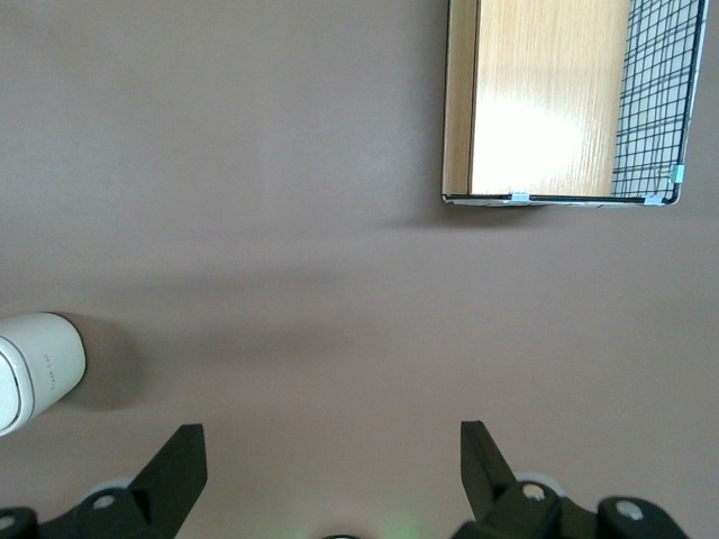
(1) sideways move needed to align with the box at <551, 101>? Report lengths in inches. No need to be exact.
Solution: right by 8 inches
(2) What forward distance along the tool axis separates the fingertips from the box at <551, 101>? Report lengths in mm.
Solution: 321 millimetres
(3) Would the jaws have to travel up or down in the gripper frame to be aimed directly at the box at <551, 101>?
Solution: up
